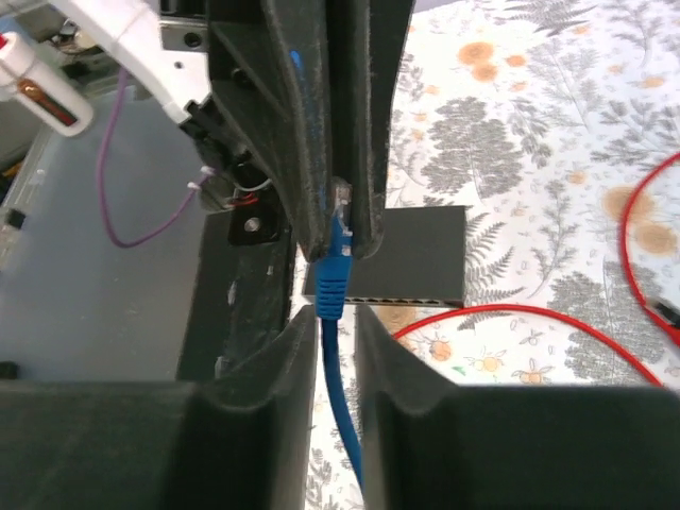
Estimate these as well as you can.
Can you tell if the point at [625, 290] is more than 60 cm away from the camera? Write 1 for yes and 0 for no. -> 0
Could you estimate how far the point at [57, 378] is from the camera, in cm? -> 51.4 cm
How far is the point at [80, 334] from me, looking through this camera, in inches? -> 21.1 in
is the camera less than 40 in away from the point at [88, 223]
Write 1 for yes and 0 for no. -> 1
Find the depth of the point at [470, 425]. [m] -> 0.033 m
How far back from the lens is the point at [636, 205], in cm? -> 38.2 cm
